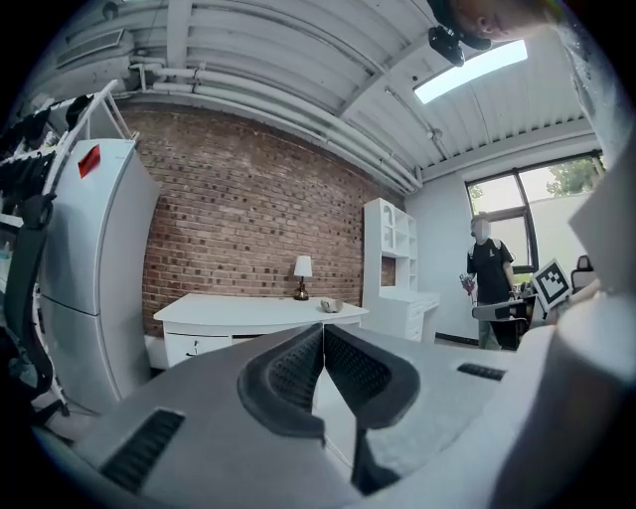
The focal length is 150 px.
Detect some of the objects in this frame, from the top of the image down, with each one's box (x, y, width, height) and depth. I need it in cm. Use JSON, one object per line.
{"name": "white shelf cabinet", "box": [363, 199, 76, 143], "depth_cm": 125.5}
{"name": "white table lamp", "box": [294, 255, 18, 46], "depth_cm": 122.6}
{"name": "white desk", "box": [363, 286, 77, 58], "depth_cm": 128.1}
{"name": "white desk", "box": [154, 294, 215, 73], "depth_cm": 49.5}

